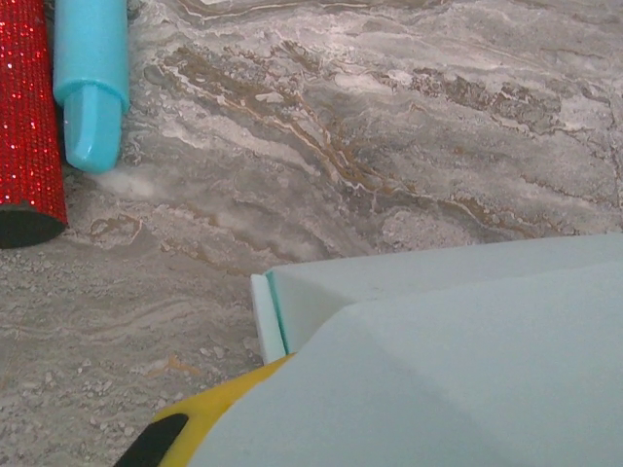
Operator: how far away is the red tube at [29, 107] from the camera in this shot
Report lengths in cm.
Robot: 15.9
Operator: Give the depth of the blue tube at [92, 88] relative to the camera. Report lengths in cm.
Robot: 17.4
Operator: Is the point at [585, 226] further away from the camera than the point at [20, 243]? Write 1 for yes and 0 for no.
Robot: 1
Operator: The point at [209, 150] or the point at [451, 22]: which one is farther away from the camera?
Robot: point at [451, 22]
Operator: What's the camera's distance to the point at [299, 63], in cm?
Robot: 24.4
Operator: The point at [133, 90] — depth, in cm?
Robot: 21.0
